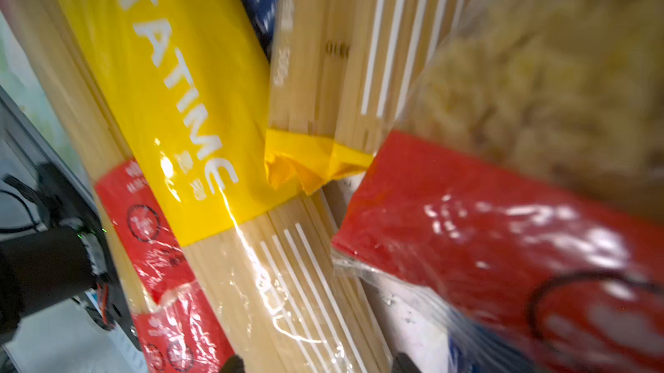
To center the red spaghetti pack at 530,199 on the tool axis, the gripper moves 1.5 inches right and 2.7 inches up.
